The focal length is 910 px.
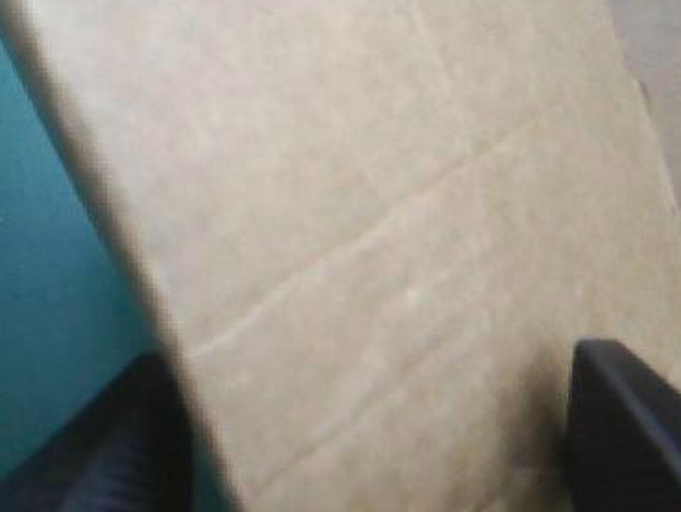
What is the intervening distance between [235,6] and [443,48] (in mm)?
38

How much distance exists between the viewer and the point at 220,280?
88mm

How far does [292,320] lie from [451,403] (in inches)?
1.09

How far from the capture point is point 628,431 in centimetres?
9.6

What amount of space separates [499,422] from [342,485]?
1.13 inches

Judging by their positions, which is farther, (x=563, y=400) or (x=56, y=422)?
(x=56, y=422)

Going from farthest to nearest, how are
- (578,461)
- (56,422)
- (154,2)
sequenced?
1. (56,422)
2. (578,461)
3. (154,2)

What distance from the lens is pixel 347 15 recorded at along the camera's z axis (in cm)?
10.5

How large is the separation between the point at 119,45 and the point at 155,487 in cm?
5.0

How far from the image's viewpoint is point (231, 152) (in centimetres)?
8.9

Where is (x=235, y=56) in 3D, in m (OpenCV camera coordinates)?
(-0.011, -0.020, 0.091)

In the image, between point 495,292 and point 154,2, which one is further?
point 495,292

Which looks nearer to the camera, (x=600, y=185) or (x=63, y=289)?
(x=600, y=185)

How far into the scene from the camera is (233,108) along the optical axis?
9.0cm

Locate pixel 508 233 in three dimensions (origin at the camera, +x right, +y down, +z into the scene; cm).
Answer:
(2.3, -0.3, 12.6)

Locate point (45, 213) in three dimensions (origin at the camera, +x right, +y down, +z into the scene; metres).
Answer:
(-0.088, -0.013, 0.276)

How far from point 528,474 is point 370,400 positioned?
33 mm

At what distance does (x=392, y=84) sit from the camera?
11.0 centimetres

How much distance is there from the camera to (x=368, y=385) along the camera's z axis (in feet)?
0.334

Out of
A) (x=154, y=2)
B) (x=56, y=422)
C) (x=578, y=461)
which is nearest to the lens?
(x=154, y=2)

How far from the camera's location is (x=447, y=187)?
4.58 inches

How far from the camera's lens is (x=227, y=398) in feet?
0.288

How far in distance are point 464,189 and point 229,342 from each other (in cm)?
4.4
